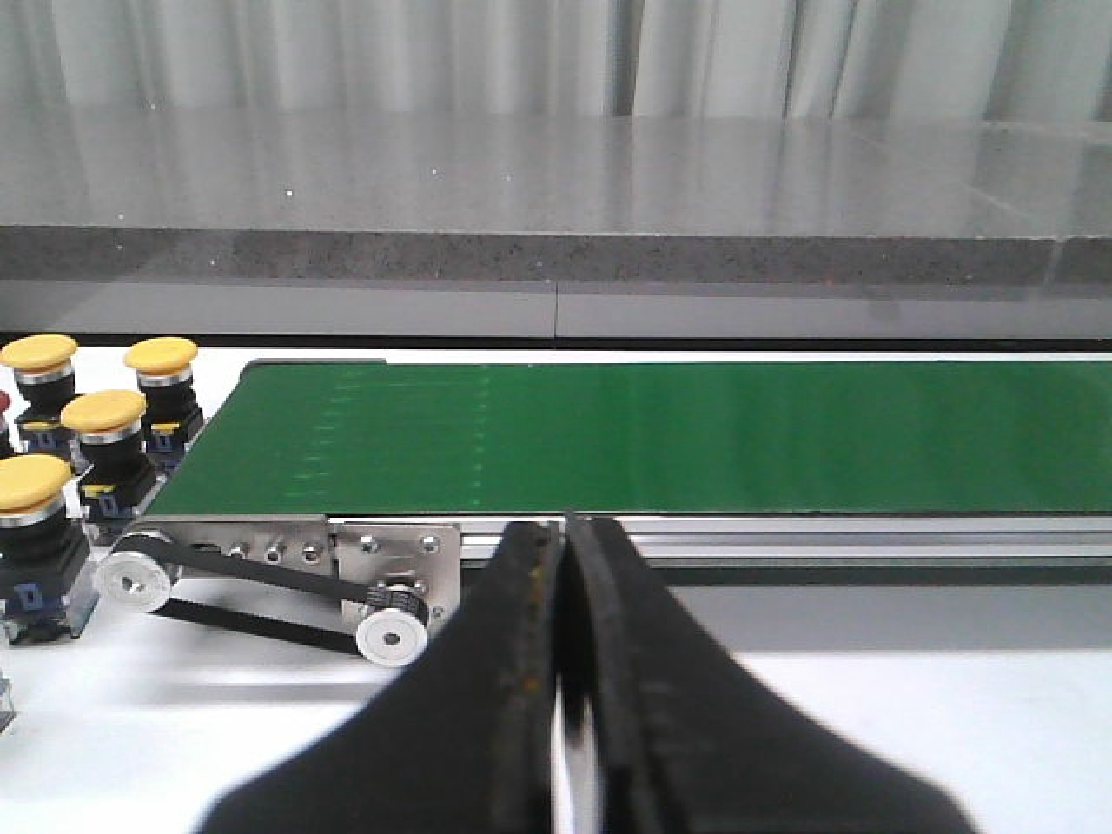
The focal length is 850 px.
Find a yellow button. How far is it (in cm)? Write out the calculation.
Pixel: (157, 357)
Edges: (125, 356), (195, 356)
Span in pixels = 195 - 125 = 70 px
True span ≈ 3.7 cm
Depth = focal length × true span / span in pixels = 850 × 3.7 / 70 = 44.9 cm
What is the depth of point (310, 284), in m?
0.652
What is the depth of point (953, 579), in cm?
41.9
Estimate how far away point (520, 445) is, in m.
0.396
